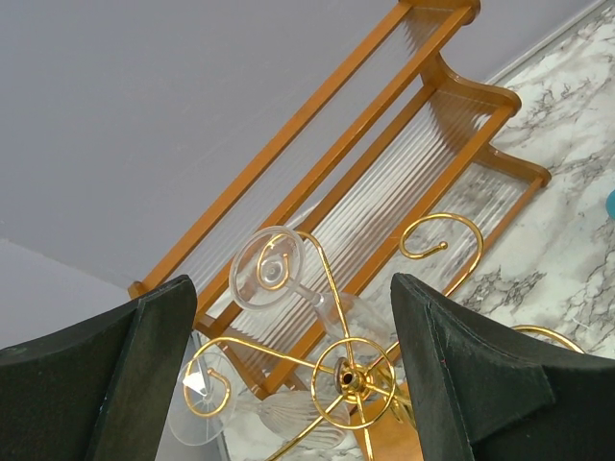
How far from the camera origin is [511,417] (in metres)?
0.063

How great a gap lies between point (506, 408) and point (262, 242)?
24.7 centimetres

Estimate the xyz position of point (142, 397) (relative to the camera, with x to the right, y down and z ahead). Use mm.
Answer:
(-46, 44, 101)

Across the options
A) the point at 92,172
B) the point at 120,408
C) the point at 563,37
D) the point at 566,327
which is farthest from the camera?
the point at 563,37

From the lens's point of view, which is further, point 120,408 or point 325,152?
point 325,152

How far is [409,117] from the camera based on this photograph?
1.811 feet

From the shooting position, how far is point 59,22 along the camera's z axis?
428 millimetres

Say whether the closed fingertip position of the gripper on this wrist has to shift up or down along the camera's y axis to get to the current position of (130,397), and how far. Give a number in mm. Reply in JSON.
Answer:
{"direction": "down", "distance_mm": 22}

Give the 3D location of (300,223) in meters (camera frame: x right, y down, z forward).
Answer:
(-0.016, -0.018, 0.549)

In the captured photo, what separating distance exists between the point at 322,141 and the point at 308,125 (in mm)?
27

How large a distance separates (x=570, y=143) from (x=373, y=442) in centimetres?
53.5

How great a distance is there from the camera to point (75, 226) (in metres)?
0.595

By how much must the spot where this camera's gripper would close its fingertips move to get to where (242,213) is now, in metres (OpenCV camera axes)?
(-0.072, -0.044, 0.285)

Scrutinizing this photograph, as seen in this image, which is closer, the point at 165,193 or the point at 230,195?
the point at 230,195

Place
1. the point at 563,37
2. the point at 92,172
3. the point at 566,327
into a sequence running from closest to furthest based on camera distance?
the point at 566,327, the point at 92,172, the point at 563,37

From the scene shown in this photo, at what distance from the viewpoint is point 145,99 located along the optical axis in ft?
1.700

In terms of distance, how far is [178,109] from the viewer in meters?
0.547

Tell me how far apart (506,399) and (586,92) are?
2.429ft

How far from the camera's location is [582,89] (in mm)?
620

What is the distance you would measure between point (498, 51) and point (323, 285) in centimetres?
54.5

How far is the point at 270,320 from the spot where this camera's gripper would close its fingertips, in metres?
0.537

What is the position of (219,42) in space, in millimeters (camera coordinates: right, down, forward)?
(-124, -262, 508)

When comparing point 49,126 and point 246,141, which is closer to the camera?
point 49,126

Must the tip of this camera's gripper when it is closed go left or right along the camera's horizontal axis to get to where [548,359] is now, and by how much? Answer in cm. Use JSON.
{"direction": "right", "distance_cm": 4.8}

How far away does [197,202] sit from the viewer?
664 millimetres

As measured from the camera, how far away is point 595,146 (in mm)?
564

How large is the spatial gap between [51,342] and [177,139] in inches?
21.44
